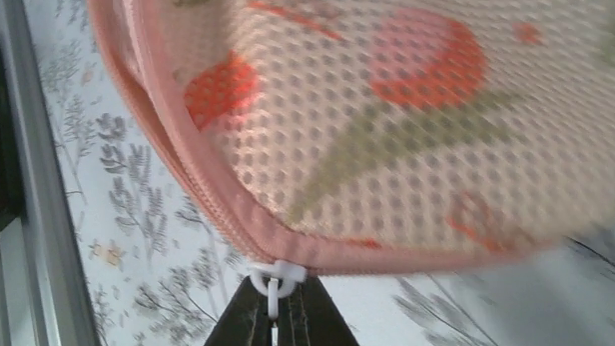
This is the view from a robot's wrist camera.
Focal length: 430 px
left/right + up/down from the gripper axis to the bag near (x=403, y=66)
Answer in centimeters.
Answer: Move the gripper 3 centimeters to the right and 5 centimeters up.
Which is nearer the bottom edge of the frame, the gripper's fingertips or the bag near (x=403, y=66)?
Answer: The gripper's fingertips are closer to the bottom edge than the bag near (x=403, y=66).
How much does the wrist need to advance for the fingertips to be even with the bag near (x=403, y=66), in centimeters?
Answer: ~2 centimeters.
